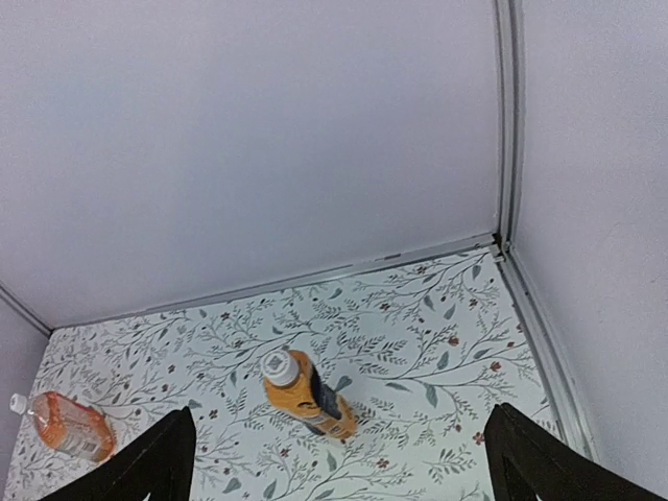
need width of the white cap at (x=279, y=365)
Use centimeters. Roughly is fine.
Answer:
Close to 3 cm.
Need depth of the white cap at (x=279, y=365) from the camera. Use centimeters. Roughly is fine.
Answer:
The white cap at (x=279, y=365) sits about 30 cm away.
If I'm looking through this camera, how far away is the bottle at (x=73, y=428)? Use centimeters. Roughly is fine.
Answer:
Maybe 42 cm.
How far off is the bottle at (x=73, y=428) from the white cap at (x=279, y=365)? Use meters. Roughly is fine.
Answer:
I get 0.44 m.
